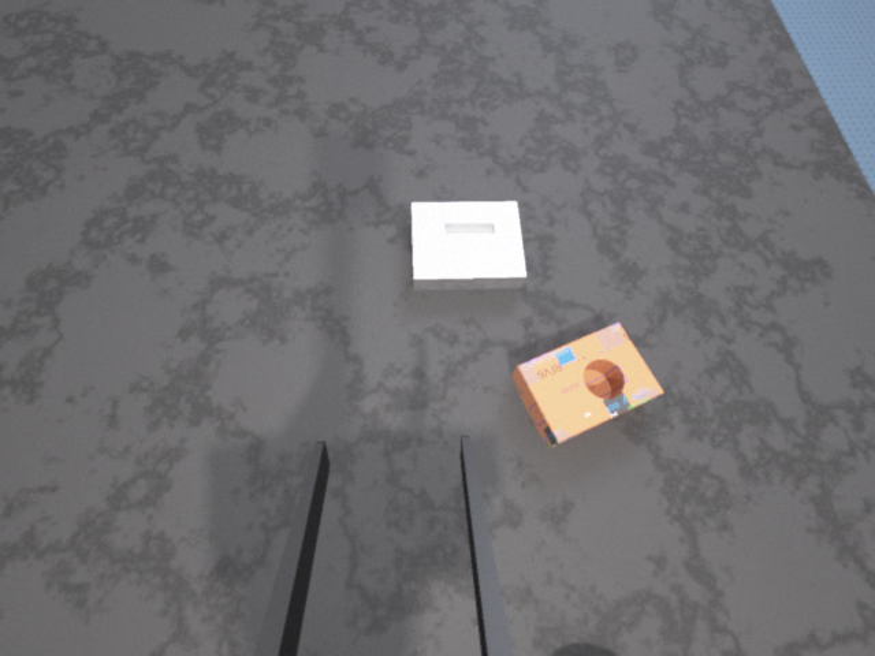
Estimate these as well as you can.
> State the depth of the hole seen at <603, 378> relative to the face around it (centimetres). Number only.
1.9
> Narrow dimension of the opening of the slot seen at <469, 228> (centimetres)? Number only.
0.8
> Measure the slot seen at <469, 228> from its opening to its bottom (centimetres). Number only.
0.6
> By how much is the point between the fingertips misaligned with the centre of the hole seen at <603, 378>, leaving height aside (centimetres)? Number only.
11.3
